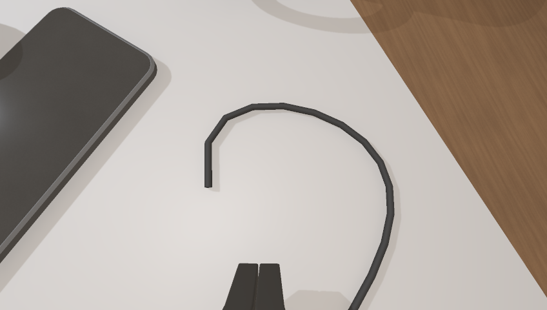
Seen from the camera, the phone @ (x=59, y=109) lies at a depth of 17.1 cm.
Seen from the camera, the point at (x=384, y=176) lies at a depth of 17.5 cm.
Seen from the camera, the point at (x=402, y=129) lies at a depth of 18.8 cm.
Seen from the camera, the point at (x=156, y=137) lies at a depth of 17.8 cm.
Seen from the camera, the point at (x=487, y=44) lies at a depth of 21.0 cm.
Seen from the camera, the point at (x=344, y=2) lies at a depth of 21.2 cm.
